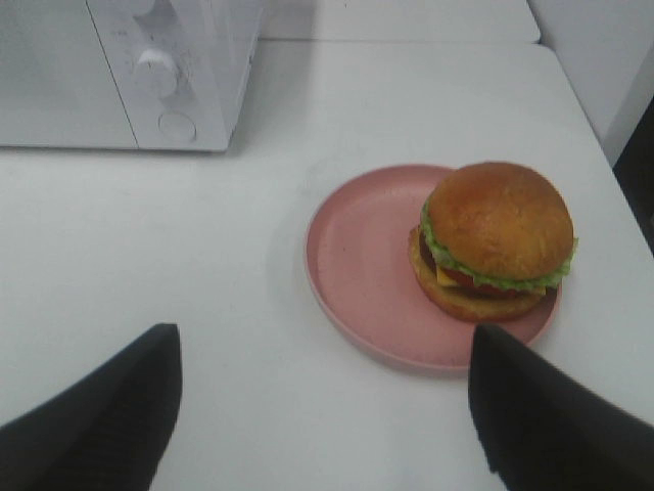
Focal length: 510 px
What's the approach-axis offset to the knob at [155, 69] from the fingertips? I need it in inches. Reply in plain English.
The knob at [155, 69] lies ahead of the gripper tips, along the gripper axis, by 14.2 inches.
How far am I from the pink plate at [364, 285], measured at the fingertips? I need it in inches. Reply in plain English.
Right now, the pink plate at [364, 285] is 12.5 inches from the gripper tips.
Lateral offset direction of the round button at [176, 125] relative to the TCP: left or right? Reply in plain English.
Relative to the gripper, the round button at [176, 125] is on the left.
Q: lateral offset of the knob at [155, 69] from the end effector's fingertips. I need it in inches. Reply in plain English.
The lateral shift required before the jaws line up with the knob at [155, 69] is 5.5 inches left.
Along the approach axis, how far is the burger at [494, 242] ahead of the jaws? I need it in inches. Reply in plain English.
The forward distance from the fingertips along the approach axis to the burger at [494, 242] is 8.8 inches.
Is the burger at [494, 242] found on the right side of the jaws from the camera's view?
yep
